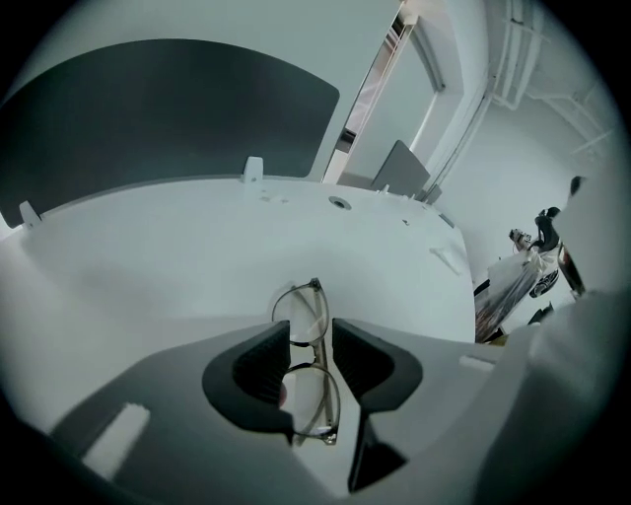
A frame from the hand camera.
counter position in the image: <177, 266>
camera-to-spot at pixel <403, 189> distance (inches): 32.4
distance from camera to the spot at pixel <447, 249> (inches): 21.3
